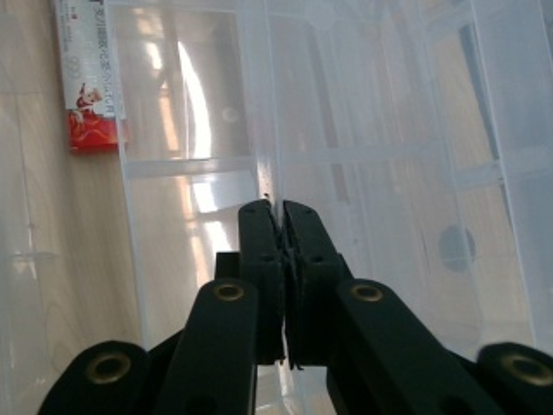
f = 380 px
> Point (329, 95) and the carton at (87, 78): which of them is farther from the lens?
Probably point (329, 95).
